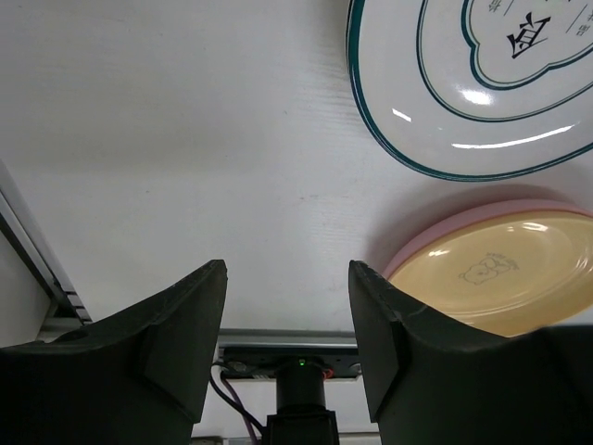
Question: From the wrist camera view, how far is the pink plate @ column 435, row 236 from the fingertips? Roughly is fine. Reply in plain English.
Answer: Around 159mm to the pink plate @ column 435, row 236.

